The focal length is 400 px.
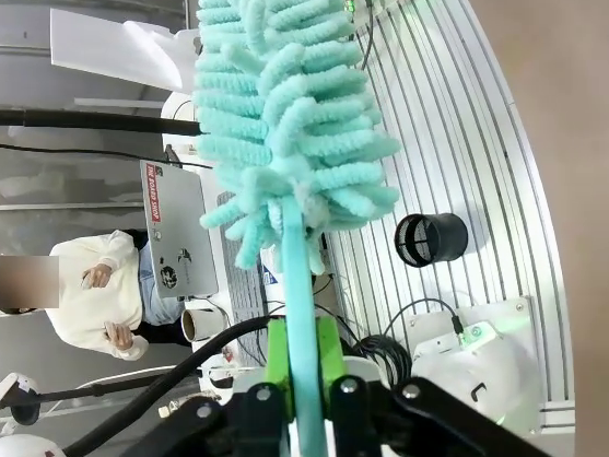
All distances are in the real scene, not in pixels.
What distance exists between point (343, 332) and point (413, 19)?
65.7 cm

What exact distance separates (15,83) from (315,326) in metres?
3.45

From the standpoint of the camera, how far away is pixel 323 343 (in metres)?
0.14

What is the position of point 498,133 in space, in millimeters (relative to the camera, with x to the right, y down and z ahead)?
(310, -150, 563)

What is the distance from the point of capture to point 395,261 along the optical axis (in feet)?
2.42

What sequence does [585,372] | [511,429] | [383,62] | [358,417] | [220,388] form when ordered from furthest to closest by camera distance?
[220,388]
[383,62]
[511,429]
[585,372]
[358,417]

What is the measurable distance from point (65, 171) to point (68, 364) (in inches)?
53.07

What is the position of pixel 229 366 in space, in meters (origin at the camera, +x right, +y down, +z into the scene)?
(-0.200, 0.369, 0.990)

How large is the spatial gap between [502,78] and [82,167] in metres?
2.77

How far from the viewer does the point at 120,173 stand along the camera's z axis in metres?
2.72

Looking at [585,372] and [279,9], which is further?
[585,372]

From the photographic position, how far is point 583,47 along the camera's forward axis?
1.084ft

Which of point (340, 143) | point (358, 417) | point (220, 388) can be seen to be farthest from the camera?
point (220, 388)

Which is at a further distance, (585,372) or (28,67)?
(28,67)

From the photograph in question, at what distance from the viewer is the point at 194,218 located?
1.02 m

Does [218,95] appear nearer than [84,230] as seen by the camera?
Yes

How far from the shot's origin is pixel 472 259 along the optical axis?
610 mm

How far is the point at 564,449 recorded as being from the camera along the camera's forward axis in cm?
45.9

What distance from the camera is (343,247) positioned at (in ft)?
2.74

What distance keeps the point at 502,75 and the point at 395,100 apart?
0.22 meters

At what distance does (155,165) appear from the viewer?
95.4cm

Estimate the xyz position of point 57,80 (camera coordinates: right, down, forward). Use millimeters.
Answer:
(-2023, -1216, 2616)

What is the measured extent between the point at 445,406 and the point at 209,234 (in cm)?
99.6
